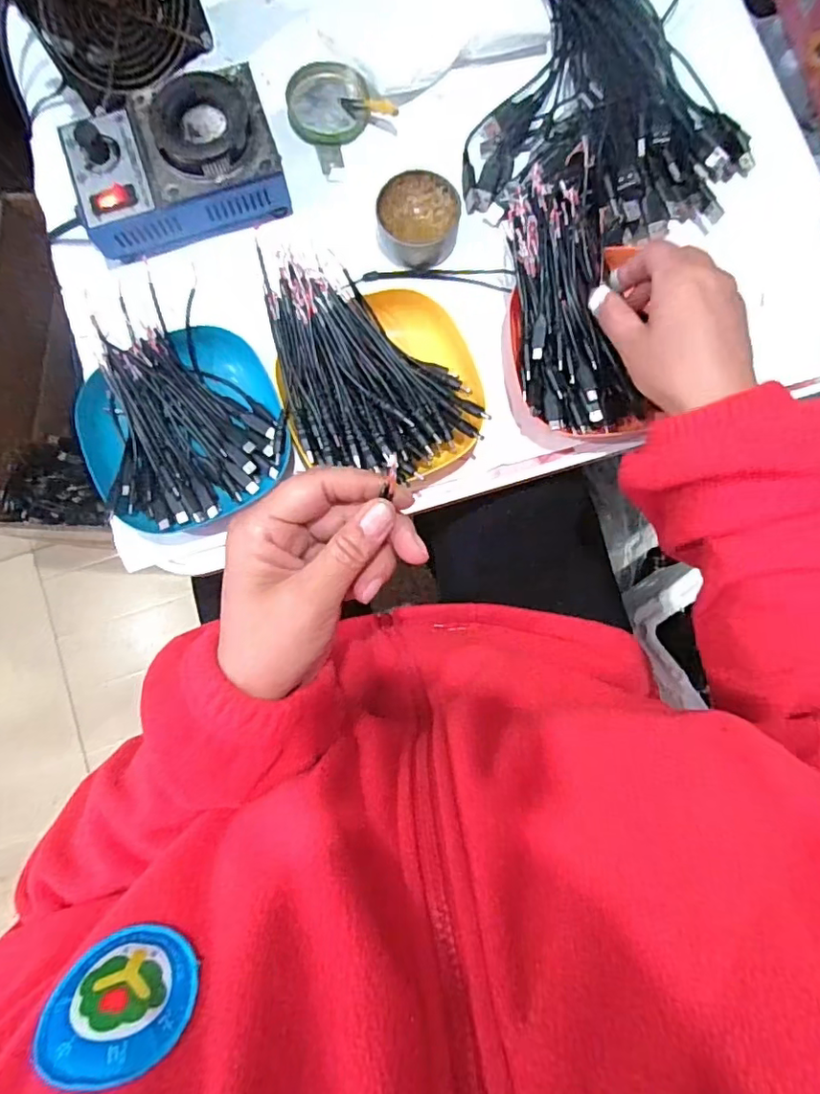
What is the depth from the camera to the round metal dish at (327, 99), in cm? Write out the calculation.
Edge pixels: (327, 62), (327, 147)
Real size across the line of sight ≈ 6.9 cm
Size in pixels = 147 - 62 = 85 px
Focal length ≈ 560 px
Distance from the camera = focal length · real size / size in pixels = 560 · 6.9 / 85 = 45.5 cm
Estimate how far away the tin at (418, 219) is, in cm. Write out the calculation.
Edge pixels: (418, 169), (418, 270)
Real size across the line of sight ≈ 7.8 cm
Size in pixels = 270 - 169 = 101 px
Distance from the camera = focal length · real size / size in pixels = 560 · 7.8 / 101 = 43.2 cm
